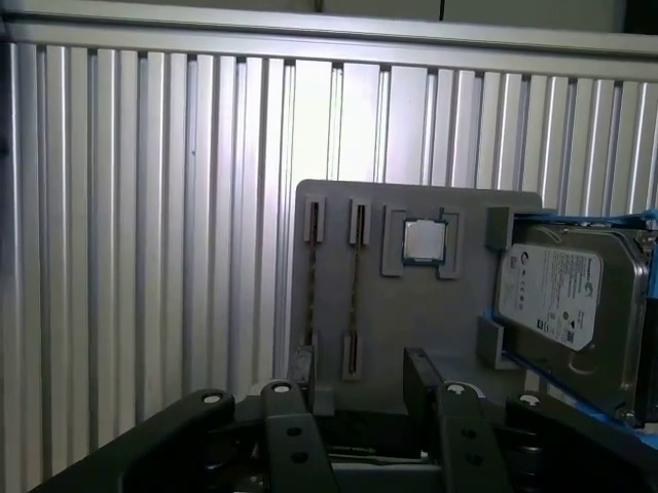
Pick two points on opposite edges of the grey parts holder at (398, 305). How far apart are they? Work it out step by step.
Physical span: about 16.6 cm
Edge pixels: (292, 295), (490, 304)
Span in the image = sqrt((490 - 292)^2 + (304 - 295)^2) = 198 px
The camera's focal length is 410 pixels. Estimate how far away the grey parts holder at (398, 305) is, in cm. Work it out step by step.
Depth = focal length * physical span / span in the image = 410 * 16.6 / 198 = 34.4 cm
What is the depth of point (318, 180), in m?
0.329
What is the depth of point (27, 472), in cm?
35.4
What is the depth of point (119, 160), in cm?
33.1
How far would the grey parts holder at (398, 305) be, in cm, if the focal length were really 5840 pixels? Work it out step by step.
Depth = focal length * physical span / span in the image = 5840 * 16.6 / 198 = 489.6 cm
